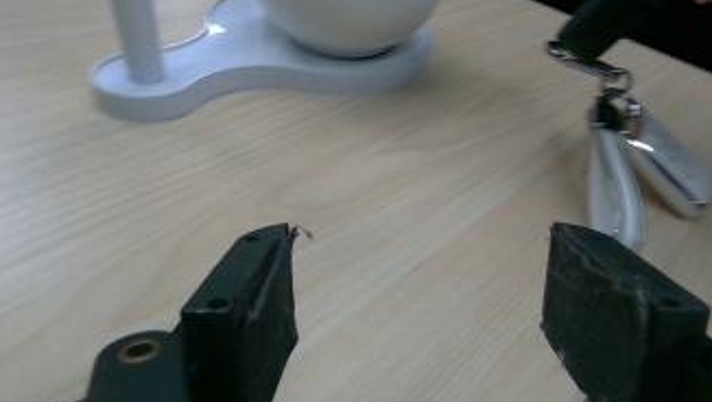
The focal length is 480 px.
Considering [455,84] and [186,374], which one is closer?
[186,374]

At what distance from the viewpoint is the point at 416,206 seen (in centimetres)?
24.1

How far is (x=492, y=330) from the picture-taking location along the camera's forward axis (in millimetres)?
187

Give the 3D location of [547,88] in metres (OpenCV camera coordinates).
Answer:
(0.148, -0.087, 0.363)

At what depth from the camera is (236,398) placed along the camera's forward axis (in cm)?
7.1

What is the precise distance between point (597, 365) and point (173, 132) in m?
0.24

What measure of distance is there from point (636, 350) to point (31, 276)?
0.663 ft

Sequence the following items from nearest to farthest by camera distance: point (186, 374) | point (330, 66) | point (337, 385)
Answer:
point (186, 374)
point (337, 385)
point (330, 66)

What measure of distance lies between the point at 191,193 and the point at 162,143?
0.146ft

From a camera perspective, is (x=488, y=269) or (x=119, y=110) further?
(x=119, y=110)

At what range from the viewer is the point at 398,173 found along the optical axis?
259mm

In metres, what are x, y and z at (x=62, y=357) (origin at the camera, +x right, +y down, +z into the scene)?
(-0.098, 0.052, 0.161)

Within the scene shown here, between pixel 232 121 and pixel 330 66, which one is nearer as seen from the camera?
pixel 232 121

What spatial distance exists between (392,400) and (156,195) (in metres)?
0.14

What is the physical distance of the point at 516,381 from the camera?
17.1 cm

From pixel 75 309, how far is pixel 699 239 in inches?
11.71

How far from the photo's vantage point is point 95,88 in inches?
10.56

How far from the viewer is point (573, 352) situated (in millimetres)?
88

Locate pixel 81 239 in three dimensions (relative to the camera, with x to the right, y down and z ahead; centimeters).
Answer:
(-11.3, 1.6, 20.1)

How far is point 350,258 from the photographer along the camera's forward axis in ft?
0.69

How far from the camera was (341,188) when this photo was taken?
0.801 feet

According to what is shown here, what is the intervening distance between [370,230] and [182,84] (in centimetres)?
14.2

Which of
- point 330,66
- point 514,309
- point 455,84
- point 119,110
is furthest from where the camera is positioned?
point 455,84
